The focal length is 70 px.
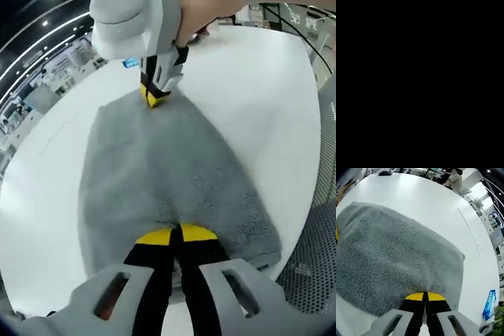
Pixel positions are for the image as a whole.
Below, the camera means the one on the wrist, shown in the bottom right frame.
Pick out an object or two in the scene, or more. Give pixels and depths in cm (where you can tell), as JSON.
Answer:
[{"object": "seated person", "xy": [454, 180]}, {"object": "grey towel", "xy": [392, 259], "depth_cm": 10.1}, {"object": "blue packet", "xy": [489, 304]}, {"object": "white table", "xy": [424, 199], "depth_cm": 21.9}]

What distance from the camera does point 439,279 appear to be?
0.121 meters

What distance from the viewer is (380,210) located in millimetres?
122

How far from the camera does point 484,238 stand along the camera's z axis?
40.6 cm

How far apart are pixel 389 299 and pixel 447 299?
10.3cm

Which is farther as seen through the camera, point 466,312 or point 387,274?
point 466,312

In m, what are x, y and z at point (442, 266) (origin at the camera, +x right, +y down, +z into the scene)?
(0.043, 0.028, 0.133)

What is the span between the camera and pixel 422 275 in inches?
4.35

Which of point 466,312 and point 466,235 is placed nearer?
point 466,312

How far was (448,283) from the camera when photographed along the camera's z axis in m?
0.125

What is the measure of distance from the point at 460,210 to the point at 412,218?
0.357m

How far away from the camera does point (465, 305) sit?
139mm

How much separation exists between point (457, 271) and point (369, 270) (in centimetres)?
16.8

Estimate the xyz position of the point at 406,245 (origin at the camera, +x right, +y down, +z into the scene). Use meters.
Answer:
(-0.021, -0.011, 0.119)

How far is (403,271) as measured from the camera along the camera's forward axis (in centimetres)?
10.1

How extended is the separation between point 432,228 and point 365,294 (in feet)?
0.633

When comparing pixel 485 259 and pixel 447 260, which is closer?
pixel 447 260

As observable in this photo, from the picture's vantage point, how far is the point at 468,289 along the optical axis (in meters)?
0.162
